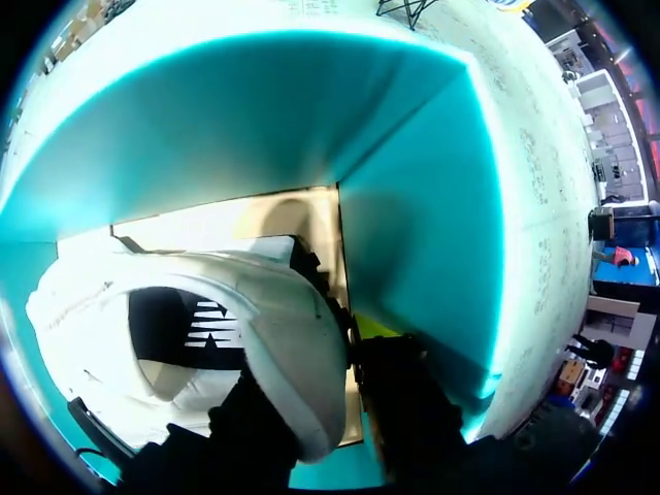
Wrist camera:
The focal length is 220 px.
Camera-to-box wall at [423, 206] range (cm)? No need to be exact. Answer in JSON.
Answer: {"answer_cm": 7}
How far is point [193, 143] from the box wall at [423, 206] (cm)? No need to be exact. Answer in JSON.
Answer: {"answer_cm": 8}
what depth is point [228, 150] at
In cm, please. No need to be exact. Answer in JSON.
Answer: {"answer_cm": 7}
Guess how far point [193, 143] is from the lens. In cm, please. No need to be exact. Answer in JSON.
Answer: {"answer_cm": 6}
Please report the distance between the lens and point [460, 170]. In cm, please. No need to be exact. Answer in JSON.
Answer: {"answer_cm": 5}
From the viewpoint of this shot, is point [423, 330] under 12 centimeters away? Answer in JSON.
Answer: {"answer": true}
